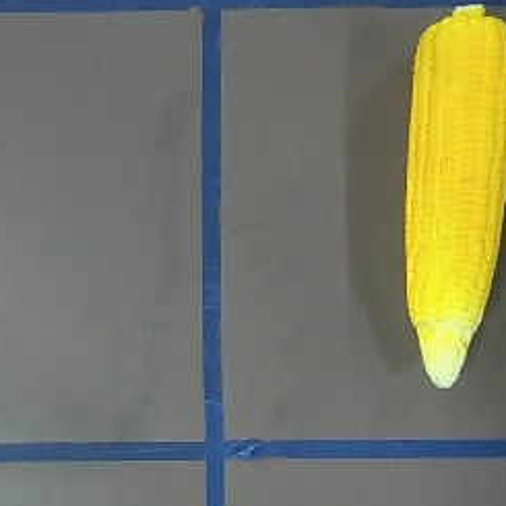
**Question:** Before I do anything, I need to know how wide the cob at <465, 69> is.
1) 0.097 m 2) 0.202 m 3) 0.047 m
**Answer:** 3

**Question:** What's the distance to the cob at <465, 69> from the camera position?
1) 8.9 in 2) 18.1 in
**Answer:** 2

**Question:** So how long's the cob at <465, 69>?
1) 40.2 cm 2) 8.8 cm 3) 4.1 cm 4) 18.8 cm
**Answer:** 4

